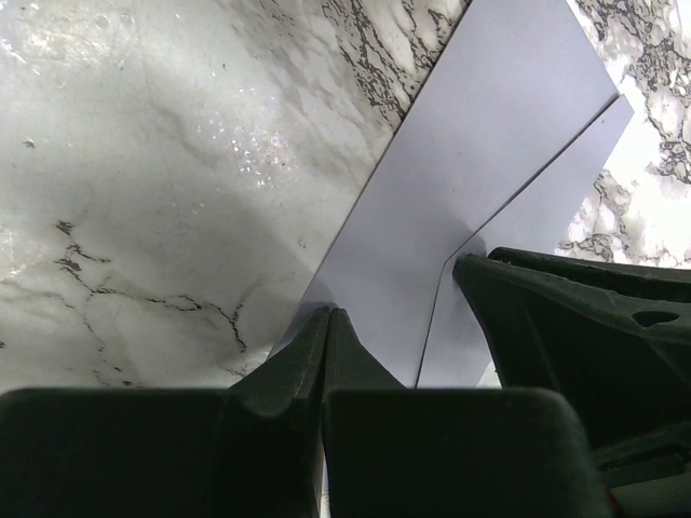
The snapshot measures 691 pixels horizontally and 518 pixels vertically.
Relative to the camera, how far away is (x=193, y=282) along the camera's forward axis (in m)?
0.127

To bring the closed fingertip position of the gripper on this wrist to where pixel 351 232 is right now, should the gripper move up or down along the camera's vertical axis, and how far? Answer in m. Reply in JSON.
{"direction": "up", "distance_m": 0.030}

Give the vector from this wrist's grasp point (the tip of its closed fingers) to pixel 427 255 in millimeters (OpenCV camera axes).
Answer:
(38, -22, 19)

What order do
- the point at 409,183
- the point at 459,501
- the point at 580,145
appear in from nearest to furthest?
the point at 459,501 < the point at 409,183 < the point at 580,145

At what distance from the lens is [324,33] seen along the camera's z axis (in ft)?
0.409

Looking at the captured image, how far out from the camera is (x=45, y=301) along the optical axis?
110 mm

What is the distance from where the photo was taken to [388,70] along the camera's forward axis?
0.138 metres

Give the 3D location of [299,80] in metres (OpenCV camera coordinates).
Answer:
(-0.015, -0.055, 0.125)

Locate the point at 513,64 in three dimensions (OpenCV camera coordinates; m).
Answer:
(0.064, -0.078, 0.163)

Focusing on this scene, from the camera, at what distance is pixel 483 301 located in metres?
0.162

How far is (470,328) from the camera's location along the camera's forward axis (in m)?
0.195

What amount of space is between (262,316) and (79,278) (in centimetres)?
5.4

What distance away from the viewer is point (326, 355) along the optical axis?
0.100 meters

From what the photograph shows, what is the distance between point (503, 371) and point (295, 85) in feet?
0.400

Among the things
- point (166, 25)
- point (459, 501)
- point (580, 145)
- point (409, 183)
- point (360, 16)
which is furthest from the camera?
point (580, 145)

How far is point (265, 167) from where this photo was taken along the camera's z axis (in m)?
0.128

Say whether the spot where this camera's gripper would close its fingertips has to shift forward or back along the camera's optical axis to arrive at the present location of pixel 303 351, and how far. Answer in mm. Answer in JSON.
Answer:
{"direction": "back", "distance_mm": 48}

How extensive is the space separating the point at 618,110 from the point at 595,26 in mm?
44

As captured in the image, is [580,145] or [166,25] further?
[580,145]

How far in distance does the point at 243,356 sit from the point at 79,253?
0.059m

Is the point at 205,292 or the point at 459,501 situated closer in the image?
the point at 459,501

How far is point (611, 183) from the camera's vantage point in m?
0.218

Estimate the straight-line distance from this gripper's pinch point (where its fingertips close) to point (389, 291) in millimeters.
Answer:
29

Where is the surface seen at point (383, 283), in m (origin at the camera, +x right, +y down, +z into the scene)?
(0.013, 0.007, 0.163)

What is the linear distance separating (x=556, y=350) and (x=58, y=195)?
0.150 metres

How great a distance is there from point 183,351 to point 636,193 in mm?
244
